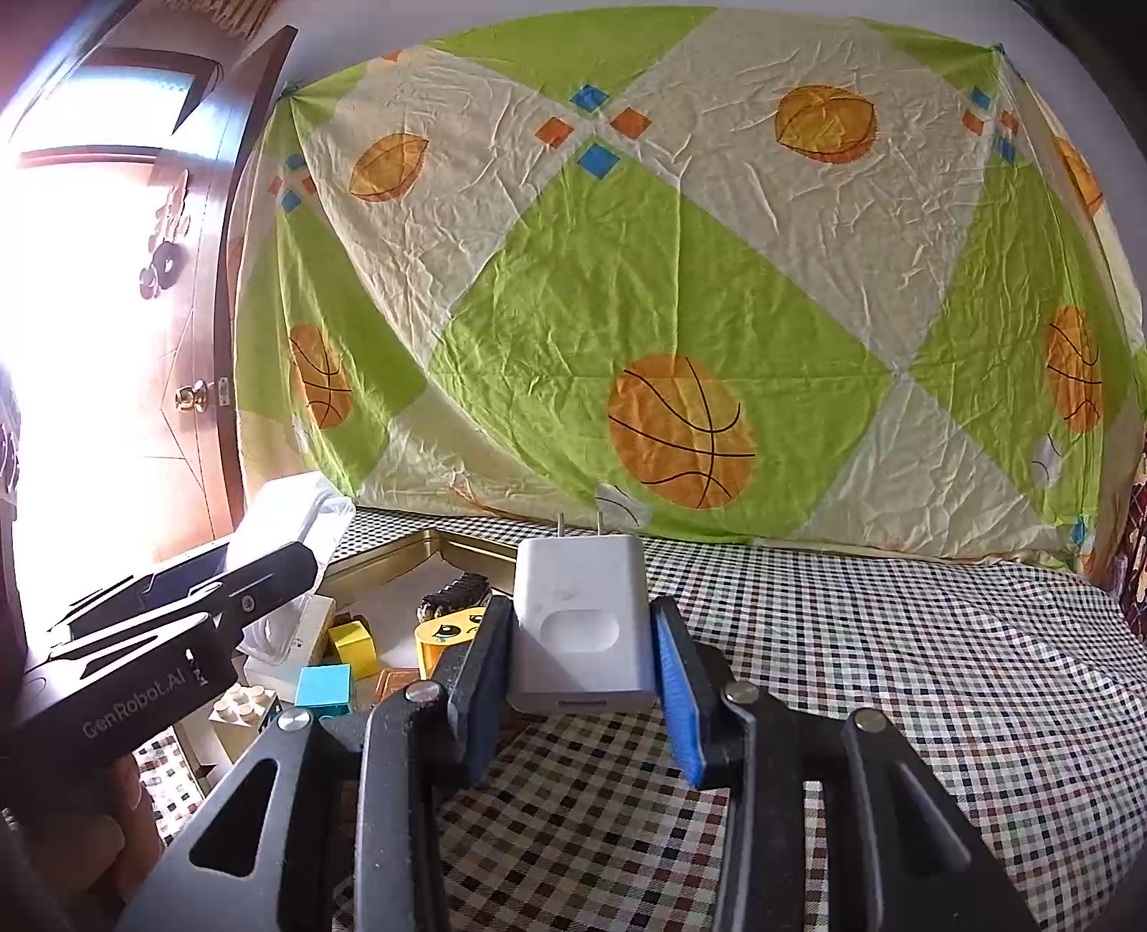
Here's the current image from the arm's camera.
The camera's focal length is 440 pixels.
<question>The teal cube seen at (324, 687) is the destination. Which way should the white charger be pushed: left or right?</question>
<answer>Left</answer>
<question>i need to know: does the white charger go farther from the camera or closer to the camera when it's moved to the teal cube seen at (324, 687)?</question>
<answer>Farther</answer>
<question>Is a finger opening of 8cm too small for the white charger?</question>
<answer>No</answer>
